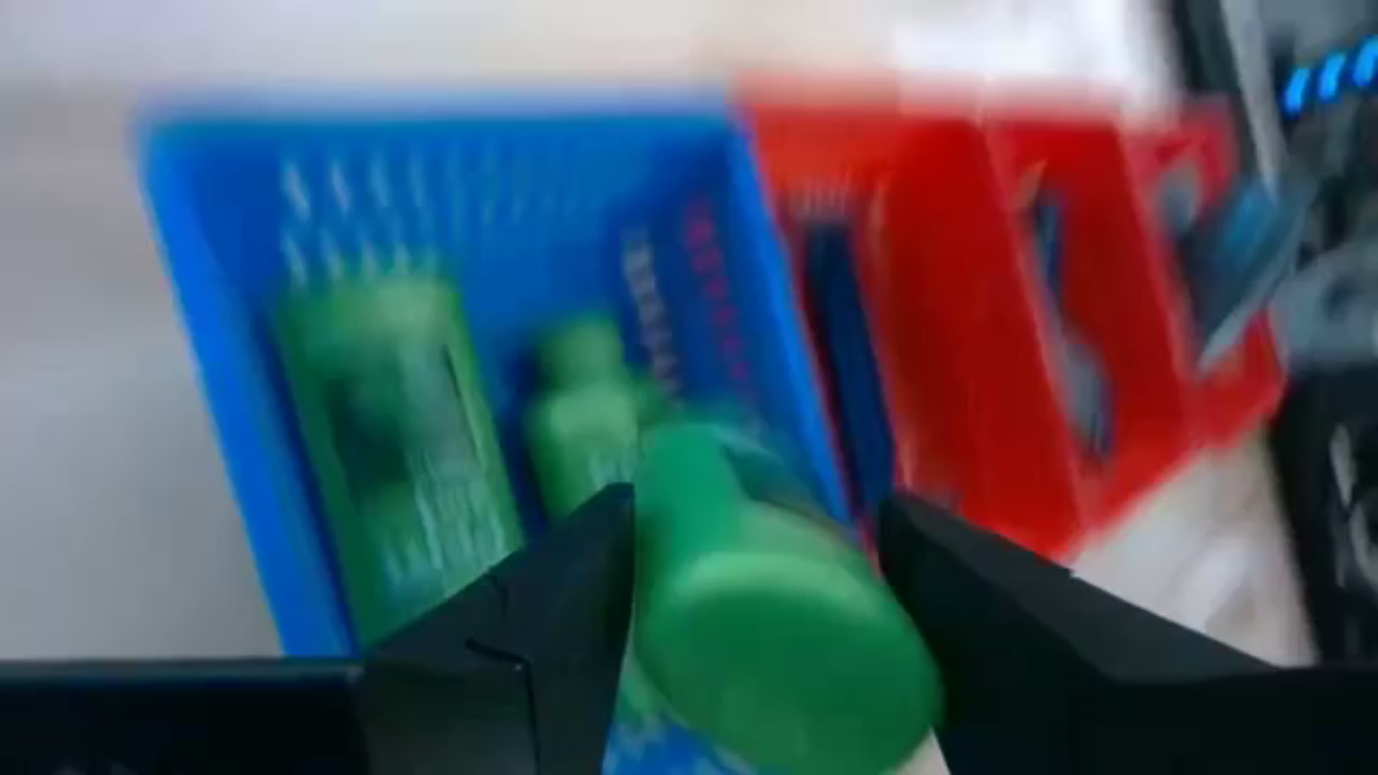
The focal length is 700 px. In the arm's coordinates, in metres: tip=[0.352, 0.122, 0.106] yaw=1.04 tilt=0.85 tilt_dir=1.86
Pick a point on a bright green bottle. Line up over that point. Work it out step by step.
Bright green bottle: pixel (741, 571)
Spot straight below the gripper: (507, 533)
Offset right in the picture: about -0.024 m (measured parallel to the ground, though from here the point appears right of the landing spot)
Offset up in the picture: about -0.007 m
Picture right, in the arm's axes = (cos(yaw), sin(yaw)) = (cos(1.04), sin(1.04)) = (0.506, 0.862)
Picture up, in the arm's axes = (-sin(yaw), cos(yaw)) = (-0.862, 0.506)
Move = offset right * picture right + offset up * picture up = -0.024 * (0.506, 0.862) + (-0.007) * (-0.862, 0.506) = (-0.006, -0.024) m
Goal = tip + move = (0.352, 0.122) + (-0.006, -0.024) = (0.346, 0.098) m
Length of the move = sqrt((-0.006)^2 + (-0.024)^2) = 0.025 m
Lined up already (within 0.02 m)? 0.025 >= 0.02, so no
